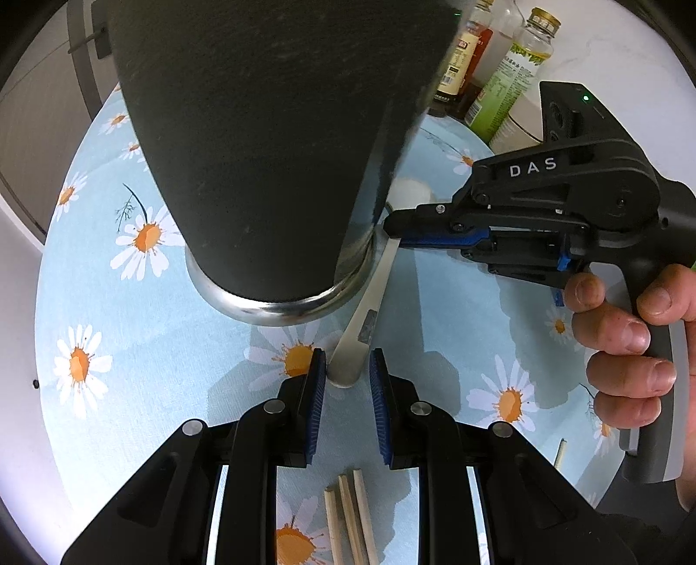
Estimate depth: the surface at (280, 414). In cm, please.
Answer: Approximately 7.6 cm.
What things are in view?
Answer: In view are a dark container with a shiny metal base, a pale utensil, thin sticks, bottles, a flowery tablecloth, black gripper jaws and a hand holding another gripper.
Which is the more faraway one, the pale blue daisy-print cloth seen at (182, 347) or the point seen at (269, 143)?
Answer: The pale blue daisy-print cloth.
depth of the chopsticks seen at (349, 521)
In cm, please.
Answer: Approximately 9.8 cm.
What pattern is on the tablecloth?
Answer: It has white daisies with orange centres on a light blue background.
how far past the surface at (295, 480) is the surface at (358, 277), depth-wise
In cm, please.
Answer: Approximately 4.6 cm.
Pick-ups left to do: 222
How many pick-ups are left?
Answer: There are 222 pick-ups left to do.
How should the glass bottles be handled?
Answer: Grip them gently but securely and keep them upright, since glass can break if knocked or dropped.
